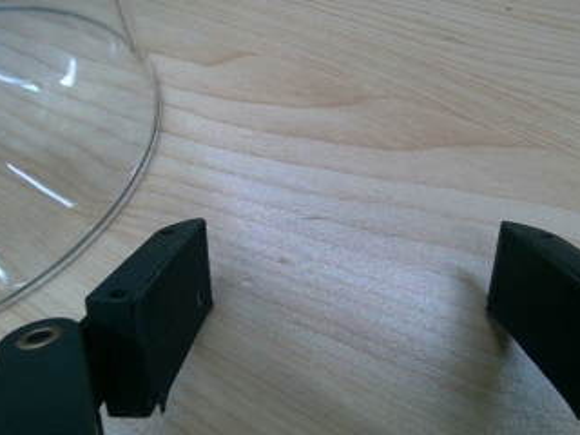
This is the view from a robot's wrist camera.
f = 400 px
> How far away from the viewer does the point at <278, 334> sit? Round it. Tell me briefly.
Depth: 10cm.
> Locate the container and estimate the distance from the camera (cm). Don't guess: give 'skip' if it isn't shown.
<22, 154>, 13cm
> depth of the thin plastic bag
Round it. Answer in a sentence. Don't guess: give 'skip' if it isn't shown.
skip
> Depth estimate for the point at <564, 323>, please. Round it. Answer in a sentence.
That's 6cm.
